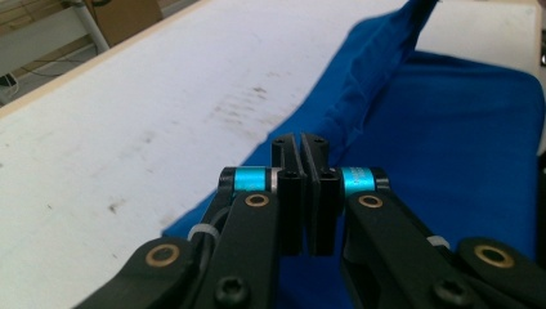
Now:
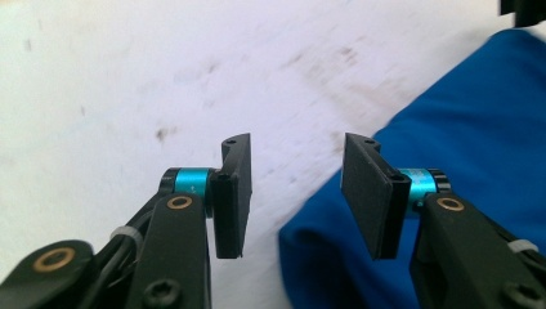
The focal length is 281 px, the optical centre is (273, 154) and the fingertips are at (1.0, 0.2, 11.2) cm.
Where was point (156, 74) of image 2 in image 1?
[104, 158]
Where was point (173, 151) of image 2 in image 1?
[123, 218]
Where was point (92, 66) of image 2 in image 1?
[52, 167]
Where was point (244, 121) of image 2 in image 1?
[179, 177]
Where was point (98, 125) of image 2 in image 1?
[63, 215]
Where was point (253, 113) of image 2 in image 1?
[186, 168]
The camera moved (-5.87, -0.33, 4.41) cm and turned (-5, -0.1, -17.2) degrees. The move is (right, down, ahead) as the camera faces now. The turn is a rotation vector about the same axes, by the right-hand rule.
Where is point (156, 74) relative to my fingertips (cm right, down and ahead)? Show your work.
Match in image 1: (104, 158)
Lens distortion: small
Without the rotation = (104, 158) rotated by (5, 0.1, 17.2) degrees = (113, 83)
Disparity in x = 113 - 156 = -43 px
Pixels from centre = 113 - 273 = -160 px
Depth = (focal length * move right - pixels from centre * move ahead) / disparity = (281 * (-5.87) - (-160) * 4.41) / (-43) = (-1649.47 - (-705.6)) / (-43) = -943.87 / (-43) = 22.0 cm
Right of the camera = (x - centre x) * depth / focal length = (156 - 273) * 22.0 / 281 = -9.2 cm
Down from the camera = (y - centre y) * depth / focal length = (74 - 154) * 22.0 / 281 = -6.3 cm
From the fingertips = (right, down, depth) - fingertips = (-9.2, -6.3, 22.0) - (1.0, 0.2, 11.2) = (-10.2, -6.5, 10.8) cm
Between the fingers? no
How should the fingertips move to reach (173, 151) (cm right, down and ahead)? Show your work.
Match in image 1: (123, 218)
Lens distortion: small
Without the rotation = (123, 218) rotated by (5, 0.1, 17.2) degrees = (116, 147)
Disparity in x = 116 - 173 = -57 px
Pixels from centre = 116 - 273 = -157 px
Depth = (focal length * move right - pixels from centre * move ahead) / disparity = (281 * (-5.87) - (-157) * 4.41) / (-57) = (-1649.47 - (-692.37)) / (-57) = -957.1 / (-57) = 16.8 cm
Right of the camera = (x - centre x) * depth / focal length = (173 - 273) * 16.8 / 281 = -6.0 cm
Down from the camera = (y - centre y) * depth / focal length = (151 - 154) * 16.8 / 281 = -0.2 cm
From the fingertips = (right, down, depth) - fingertips = (-6.0, -0.2, 16.8) - (1.0, 0.2, 11.2) = (-7.0, -0.4, 5.6) cm
Between the fingers? no
